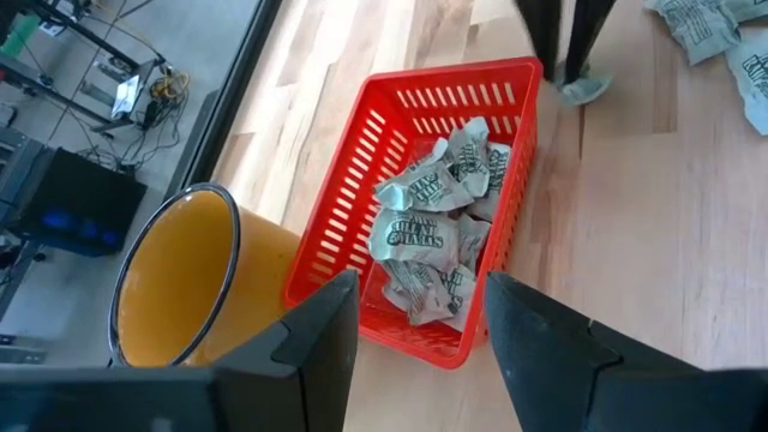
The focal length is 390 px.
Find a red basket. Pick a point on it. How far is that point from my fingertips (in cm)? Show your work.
Where the fingertips would meet: at (423, 287), depth ≈ 11.0 cm
Red basket: at (414, 103), depth ≈ 25.1 cm
Forward = object depth − fingertip depth = 25.1 − 11.0 = 14.1 cm
Right of the fingertips ≈ 0.7 cm
Down from the fingertips ≈ -9.4 cm
Distance = √(forward² + right² + down²) = √(14.1² + 0.7² + (-9.4)²) = 17.0 cm
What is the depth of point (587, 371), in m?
0.061
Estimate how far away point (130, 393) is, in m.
0.035
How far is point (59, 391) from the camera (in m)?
0.035
